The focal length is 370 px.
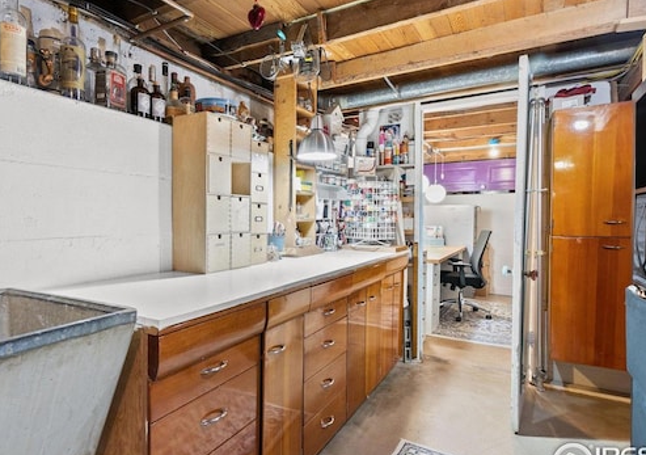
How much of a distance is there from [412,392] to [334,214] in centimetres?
164

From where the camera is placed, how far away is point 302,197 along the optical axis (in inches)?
120

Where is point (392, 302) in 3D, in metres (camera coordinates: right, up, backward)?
(0.53, -0.59, -2.95)

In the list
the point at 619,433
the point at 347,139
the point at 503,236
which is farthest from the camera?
the point at 503,236

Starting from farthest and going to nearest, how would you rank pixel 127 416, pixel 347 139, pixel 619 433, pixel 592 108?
1. pixel 347 139
2. pixel 592 108
3. pixel 619 433
4. pixel 127 416

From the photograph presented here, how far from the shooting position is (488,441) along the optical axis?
2.16m

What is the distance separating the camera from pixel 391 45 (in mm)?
2785

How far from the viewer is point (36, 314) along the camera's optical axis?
1141 mm

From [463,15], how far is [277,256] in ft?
6.42

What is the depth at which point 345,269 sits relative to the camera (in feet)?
6.82

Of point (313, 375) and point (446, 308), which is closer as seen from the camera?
point (313, 375)

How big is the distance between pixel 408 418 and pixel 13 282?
2223 mm

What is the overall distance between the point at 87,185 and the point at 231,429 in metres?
1.18

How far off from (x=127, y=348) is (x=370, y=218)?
2632mm

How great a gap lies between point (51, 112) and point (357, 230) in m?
2.54

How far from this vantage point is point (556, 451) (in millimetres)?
2110

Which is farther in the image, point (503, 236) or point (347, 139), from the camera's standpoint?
point (503, 236)

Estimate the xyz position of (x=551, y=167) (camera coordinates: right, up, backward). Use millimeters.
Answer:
(1769, 470, -3057)

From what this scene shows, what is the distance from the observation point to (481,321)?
15.0ft

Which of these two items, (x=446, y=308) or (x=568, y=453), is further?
(x=446, y=308)

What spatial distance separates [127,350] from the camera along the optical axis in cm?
101

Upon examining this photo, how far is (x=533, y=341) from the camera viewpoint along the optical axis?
316cm

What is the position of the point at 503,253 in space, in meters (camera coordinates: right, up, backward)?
(2.80, -0.41, -6.04)
